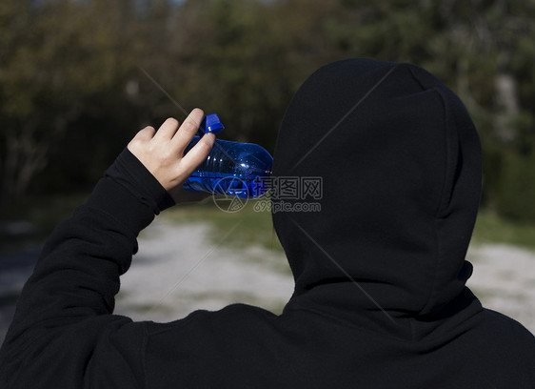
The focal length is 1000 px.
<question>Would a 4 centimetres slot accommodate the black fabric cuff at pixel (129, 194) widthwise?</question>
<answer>No.</answer>
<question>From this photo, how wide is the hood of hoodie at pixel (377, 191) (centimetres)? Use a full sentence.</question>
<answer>The true width of the hood of hoodie at pixel (377, 191) is 27.7 centimetres.</answer>
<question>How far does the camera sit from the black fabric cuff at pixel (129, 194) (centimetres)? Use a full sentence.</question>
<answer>Looking through the camera, the black fabric cuff at pixel (129, 194) is about 116.0 centimetres away.</answer>
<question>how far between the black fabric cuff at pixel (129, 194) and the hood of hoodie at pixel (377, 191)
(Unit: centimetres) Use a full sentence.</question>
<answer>The direct distance between the black fabric cuff at pixel (129, 194) and the hood of hoodie at pixel (377, 191) works out to 28.7 centimetres.</answer>
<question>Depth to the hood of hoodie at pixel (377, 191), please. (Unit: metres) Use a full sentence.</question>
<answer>From the viewpoint of this photo, the hood of hoodie at pixel (377, 191) is 1.094 metres away.</answer>
